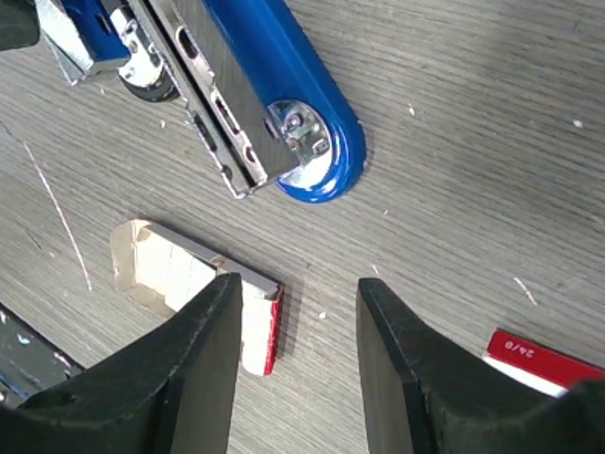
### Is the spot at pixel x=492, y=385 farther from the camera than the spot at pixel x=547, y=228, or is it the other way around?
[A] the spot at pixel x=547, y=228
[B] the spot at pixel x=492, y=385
[A]

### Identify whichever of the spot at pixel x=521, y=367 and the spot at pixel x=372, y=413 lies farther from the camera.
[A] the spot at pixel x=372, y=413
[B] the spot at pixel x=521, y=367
[B]

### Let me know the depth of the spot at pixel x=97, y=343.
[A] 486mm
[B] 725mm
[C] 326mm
[C]

